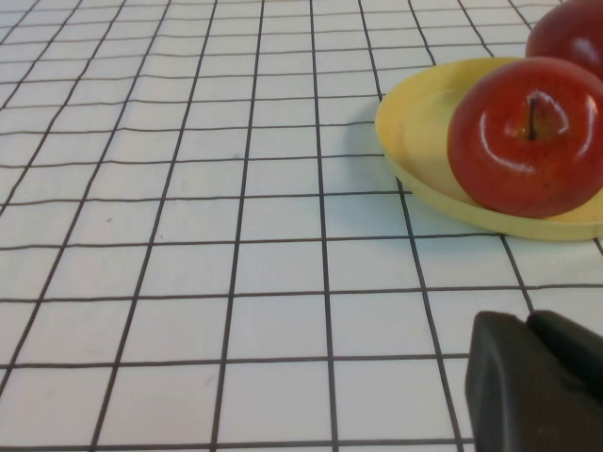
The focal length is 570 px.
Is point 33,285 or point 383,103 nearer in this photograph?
point 33,285

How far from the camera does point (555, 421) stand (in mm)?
75

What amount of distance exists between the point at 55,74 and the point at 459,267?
1.192 feet

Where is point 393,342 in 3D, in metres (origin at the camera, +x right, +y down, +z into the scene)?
(0.043, 0.049, 0.254)

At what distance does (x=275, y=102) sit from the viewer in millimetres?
417

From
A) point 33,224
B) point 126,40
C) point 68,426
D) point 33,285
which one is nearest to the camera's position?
point 68,426

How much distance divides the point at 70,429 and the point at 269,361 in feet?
0.28

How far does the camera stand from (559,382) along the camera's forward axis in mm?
85

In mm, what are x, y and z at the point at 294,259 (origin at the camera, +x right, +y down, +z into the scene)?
(-2, 13, 296)

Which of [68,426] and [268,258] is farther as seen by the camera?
[268,258]

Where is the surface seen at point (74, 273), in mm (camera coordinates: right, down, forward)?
(-116, 21, 297)

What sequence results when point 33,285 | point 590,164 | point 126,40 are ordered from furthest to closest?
point 126,40 > point 33,285 > point 590,164

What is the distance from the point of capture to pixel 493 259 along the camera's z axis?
288 mm

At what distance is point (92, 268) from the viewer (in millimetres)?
299

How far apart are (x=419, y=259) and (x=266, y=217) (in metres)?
0.09

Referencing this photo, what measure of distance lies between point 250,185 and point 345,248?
79 mm

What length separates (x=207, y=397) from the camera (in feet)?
0.79

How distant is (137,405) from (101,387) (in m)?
0.02

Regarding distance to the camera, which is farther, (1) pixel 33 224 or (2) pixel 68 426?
(1) pixel 33 224

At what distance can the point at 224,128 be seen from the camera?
39.3 cm

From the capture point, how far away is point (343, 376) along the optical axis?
0.796ft

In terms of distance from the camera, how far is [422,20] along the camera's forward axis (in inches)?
20.12

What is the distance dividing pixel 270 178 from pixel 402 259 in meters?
0.10
